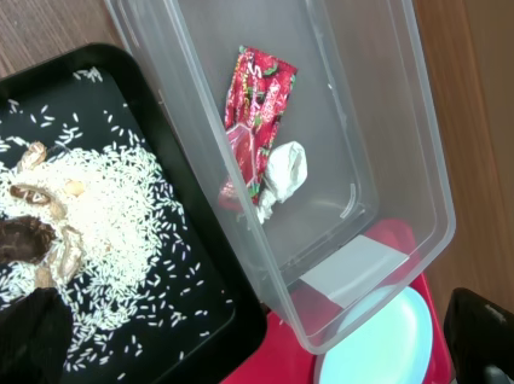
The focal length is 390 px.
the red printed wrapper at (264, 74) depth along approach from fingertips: 26.4cm
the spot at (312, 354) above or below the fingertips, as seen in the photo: below
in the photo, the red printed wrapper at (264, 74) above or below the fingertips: above
